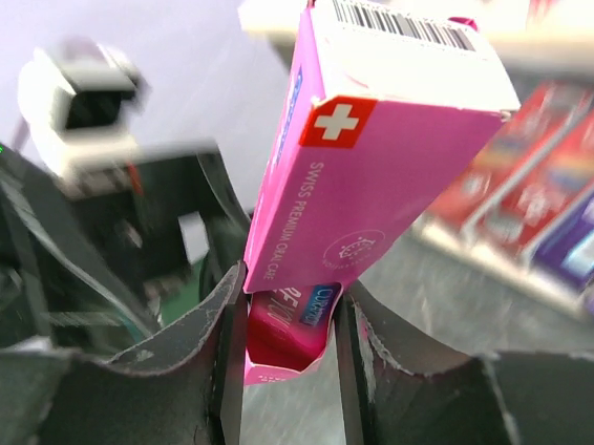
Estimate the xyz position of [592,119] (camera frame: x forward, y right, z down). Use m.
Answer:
(0.399, 0.292, -0.102)

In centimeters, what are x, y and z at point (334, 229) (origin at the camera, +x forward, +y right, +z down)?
(9.7, 0.9, 0.2)

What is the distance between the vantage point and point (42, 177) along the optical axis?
0.681 feet

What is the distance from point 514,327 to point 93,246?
0.411 metres

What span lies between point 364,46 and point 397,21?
0.013 metres

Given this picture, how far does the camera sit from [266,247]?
3.97 inches

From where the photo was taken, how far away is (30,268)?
0.692 ft

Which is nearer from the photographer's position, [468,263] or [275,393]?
[468,263]

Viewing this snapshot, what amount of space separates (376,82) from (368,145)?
1.2cm

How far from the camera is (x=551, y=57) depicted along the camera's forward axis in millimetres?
168

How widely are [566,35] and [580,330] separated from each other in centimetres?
34.5

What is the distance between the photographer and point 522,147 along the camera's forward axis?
0.423 m

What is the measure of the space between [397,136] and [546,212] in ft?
1.204

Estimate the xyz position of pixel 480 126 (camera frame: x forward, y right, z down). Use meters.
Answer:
(0.074, 0.033, -0.017)

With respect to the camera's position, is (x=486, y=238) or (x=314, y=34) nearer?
(x=314, y=34)

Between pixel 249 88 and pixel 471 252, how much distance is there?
19.08 inches

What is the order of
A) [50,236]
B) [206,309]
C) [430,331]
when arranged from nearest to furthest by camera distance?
[206,309] < [50,236] < [430,331]

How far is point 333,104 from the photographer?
2.51 inches

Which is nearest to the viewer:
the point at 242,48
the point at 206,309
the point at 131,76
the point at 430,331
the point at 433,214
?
the point at 206,309

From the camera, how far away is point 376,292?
1.772 ft

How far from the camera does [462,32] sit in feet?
0.266

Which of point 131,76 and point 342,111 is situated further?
point 131,76

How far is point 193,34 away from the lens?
643 millimetres
